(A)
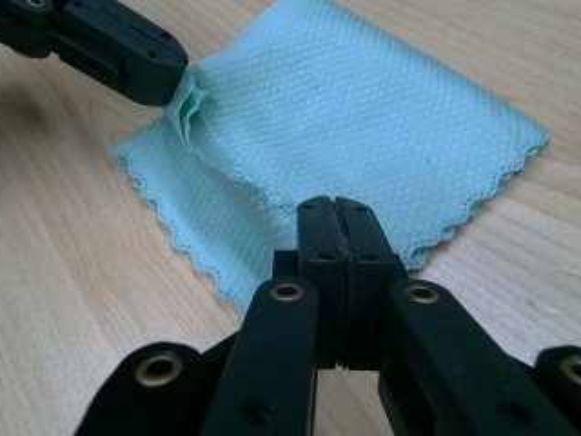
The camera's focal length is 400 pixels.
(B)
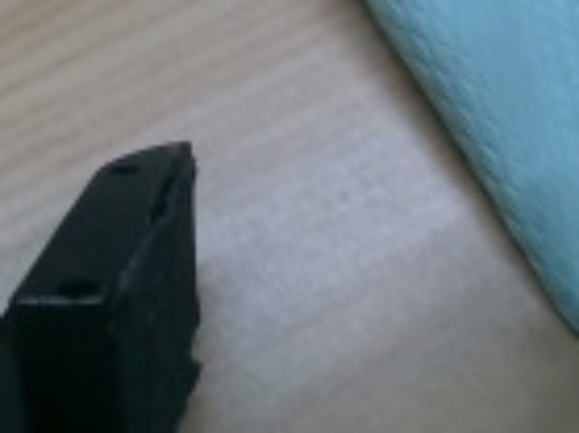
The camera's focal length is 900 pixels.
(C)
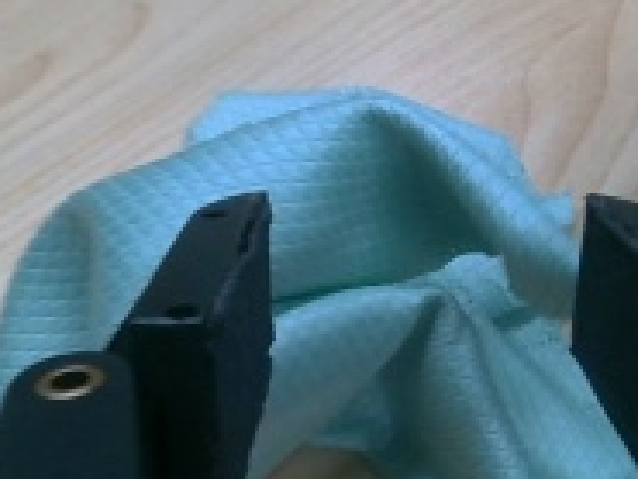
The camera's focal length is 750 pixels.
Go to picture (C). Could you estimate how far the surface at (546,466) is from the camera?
That's 0.152 metres.
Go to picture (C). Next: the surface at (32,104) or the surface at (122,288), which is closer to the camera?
The surface at (122,288), it seems.
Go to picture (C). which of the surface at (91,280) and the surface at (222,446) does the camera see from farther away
The surface at (91,280) is further away.
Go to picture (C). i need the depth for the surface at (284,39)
Maybe 0.223 metres.
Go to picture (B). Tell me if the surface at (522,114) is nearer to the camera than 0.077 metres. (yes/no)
no
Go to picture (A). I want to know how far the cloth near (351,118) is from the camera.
Maybe 0.152 metres.
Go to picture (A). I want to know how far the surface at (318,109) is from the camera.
Around 0.156 metres.
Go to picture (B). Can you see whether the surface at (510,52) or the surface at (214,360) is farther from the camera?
The surface at (510,52), by depth.
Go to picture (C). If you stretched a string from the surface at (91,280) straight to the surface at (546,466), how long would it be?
Straight line: 0.097 metres.
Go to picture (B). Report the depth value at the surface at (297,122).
Estimated at 0.122 metres.
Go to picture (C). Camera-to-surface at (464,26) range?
0.231 metres.
